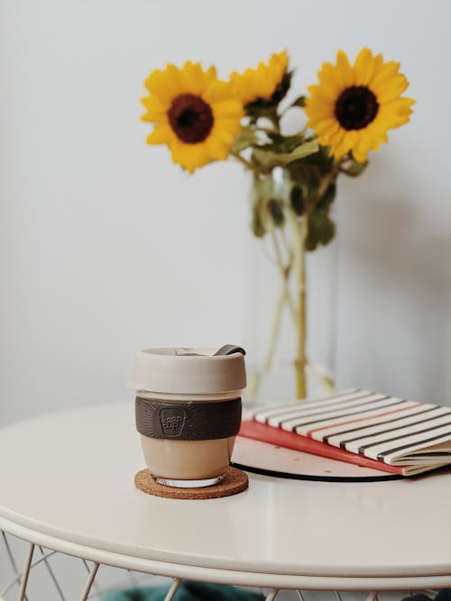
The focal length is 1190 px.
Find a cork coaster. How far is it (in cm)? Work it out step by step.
Location: (211, 492)
Endpoints: (137, 487), (248, 484)
Size in the image = √((248 − 137)² + (487 − 484)²) = 111 px
Physical size ≈ 8.6 cm
Distance = focal length × physical size ÷ size in the image = 1190 × 8.6 ÷ 111 = 92.2 cm
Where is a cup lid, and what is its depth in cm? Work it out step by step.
Location: (188, 370)
Endpoints: (133, 371), (244, 369)
Size in the image = √((244 − 133)² + (371 − 369)²) = 111 px
Physical size ≈ 8.4 cm
Distance = focal length × physical size ÷ size in the image = 1190 × 8.4 ÷ 111 = 90.1 cm
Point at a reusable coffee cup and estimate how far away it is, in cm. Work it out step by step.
Location: (188, 411)
Endpoints: (184, 487), (193, 348)
Size in the image = √((193 − 184)² + (487 − 348)²) = 139 px
Physical size ≈ 10.6 cm
Distance = focal length × physical size ÷ size in the image = 1190 × 10.6 ÷ 139 = 90.7 cm
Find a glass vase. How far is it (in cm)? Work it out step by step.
Location: (288, 298)
Endpoints: (279, 167), (293, 399)
Size in the image = √((293 − 279)² + (399 − 167)²) = 232 px
Physical size ≈ 25.7 cm
Distance = focal length × physical size ÷ size in the image = 1190 × 25.7 ÷ 232 = 131.8 cm
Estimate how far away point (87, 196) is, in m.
1.554
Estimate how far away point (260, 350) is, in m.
1.324
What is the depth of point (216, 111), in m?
1.189
